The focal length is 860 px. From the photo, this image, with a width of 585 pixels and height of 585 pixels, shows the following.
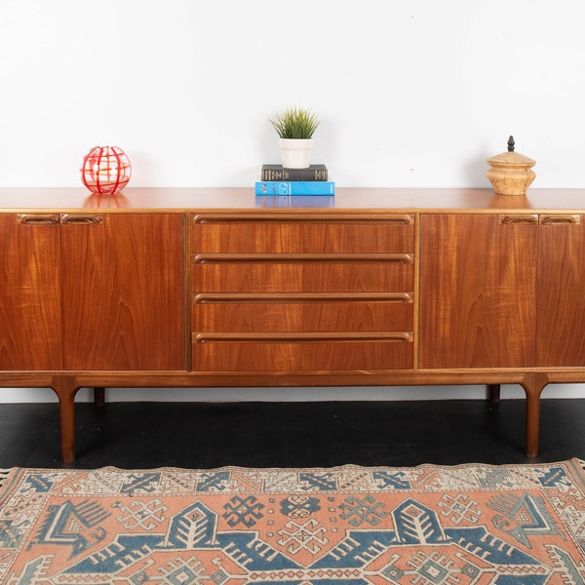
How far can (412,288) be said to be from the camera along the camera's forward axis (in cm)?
283

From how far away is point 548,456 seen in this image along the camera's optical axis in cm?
295

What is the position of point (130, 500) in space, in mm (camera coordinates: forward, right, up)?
(2602, -489, -626)

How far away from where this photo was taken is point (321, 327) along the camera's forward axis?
2.84m

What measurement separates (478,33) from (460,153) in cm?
45

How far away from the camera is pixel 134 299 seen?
2809 mm

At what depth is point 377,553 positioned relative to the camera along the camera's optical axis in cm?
232

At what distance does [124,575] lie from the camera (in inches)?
87.7

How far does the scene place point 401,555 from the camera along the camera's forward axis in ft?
7.58

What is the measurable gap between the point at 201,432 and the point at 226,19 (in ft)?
5.02

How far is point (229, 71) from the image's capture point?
3252 mm

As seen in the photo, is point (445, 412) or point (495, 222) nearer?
point (495, 222)

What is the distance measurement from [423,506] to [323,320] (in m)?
0.67

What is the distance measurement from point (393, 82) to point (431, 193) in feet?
1.52

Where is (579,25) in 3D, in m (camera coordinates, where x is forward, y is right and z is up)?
(3.25, 1.08, 1.00)

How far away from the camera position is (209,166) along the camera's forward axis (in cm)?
332

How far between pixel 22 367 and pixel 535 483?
1.70m

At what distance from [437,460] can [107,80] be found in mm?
1835

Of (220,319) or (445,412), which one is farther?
(445,412)

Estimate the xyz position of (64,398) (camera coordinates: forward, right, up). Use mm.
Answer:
(2877, -758, -352)
